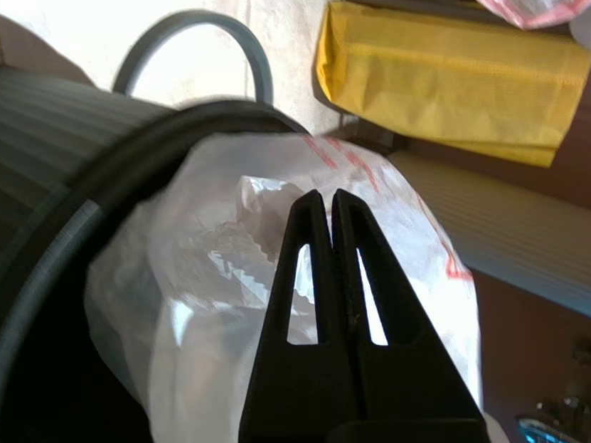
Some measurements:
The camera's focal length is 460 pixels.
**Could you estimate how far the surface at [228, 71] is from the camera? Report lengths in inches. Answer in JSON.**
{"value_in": 23.3}

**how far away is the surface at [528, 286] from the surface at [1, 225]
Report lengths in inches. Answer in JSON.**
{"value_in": 29.1}

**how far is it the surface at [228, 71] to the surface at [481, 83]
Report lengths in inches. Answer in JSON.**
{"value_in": 13.2}

